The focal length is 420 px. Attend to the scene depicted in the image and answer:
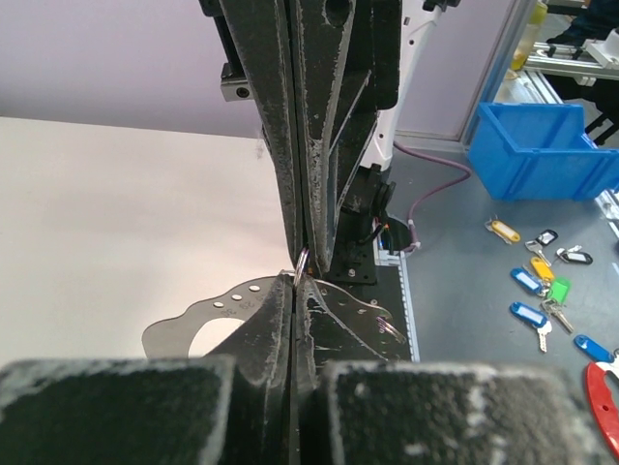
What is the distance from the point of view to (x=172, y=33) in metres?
0.741

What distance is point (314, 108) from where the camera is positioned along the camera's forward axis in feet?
0.417

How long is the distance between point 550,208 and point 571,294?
0.192 meters

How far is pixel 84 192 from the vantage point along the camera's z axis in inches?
26.76

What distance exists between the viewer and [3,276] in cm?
55.3

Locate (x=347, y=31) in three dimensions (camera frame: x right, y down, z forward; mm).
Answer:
(11, -60, 124)

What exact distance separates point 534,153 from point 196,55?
0.611m

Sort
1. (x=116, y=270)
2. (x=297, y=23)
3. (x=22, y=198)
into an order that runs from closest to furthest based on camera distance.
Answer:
(x=297, y=23)
(x=116, y=270)
(x=22, y=198)

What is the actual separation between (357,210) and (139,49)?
535 mm

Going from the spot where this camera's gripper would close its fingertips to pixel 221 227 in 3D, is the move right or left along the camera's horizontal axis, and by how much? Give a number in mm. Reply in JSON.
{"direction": "left", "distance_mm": 134}

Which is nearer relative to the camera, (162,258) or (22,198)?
(162,258)

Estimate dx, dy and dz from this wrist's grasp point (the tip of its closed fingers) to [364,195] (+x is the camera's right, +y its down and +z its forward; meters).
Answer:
(0.076, -0.067, 0.393)

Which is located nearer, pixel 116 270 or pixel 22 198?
pixel 116 270

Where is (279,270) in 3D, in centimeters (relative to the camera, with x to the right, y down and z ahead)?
(-4.5, 5.5, 60.4)

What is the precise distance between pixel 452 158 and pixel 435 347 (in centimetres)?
43.5

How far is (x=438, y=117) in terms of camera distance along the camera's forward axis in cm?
84.6

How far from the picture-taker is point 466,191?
2.482ft

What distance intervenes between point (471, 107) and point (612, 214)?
317mm

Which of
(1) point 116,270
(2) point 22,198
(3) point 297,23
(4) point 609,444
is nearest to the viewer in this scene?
(3) point 297,23

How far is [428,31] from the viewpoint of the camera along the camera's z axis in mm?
466

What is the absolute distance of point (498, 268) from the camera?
0.633m

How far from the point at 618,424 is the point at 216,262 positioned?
533mm

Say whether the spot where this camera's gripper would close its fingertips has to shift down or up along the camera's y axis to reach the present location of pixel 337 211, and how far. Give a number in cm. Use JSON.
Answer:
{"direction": "up", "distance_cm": 2.6}

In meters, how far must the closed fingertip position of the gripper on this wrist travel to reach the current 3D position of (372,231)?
0.492

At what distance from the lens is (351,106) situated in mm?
152

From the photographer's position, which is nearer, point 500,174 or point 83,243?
point 83,243

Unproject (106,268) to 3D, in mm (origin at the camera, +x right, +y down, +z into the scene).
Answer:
(-286, 51, 577)
